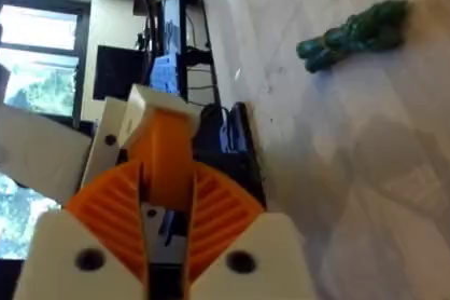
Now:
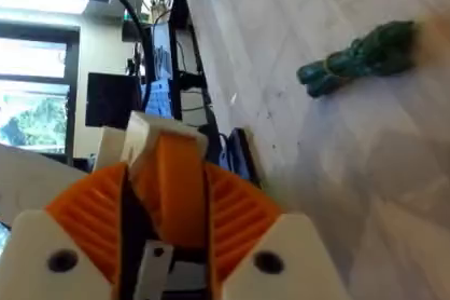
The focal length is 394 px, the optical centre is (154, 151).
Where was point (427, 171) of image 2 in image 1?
[407, 143]
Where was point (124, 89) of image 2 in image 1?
[133, 63]
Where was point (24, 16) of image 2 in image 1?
out of view
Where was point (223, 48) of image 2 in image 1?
[231, 23]
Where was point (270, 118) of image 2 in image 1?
[270, 92]
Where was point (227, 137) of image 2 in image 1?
[229, 111]
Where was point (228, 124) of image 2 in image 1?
[231, 98]
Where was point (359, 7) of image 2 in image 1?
out of view
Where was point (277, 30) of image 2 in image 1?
[283, 7]
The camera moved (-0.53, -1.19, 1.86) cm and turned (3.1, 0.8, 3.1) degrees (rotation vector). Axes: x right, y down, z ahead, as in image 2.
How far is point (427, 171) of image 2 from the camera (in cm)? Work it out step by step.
In image 1: (407, 143)
Lens distortion: small
Without the rotation = (407, 143) rotated by (-3.1, -0.8, -3.1) degrees = (399, 151)
Parallax in x = 399 - 427 = -28 px
Pixels from centre = 399 - 154 = 245 px
Depth = (focal length · move right - pixels from centre · move ahead) / parallax = (394 · (-0.53) - 245 · 1.86) / (-28) = (-208.82 - 455.7) / (-28) = -664.52 / (-28) = 23.7 cm
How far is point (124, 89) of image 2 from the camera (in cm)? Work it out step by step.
In image 1: (133, 63)
Lens distortion: small
Without the rotation = (133, 63) rotated by (-3.1, -0.8, -3.1) degrees = (124, 86)
Parallax in y = 86 - 89 = -3 px, too small to triangulate
Depth ≈ 208.6 cm
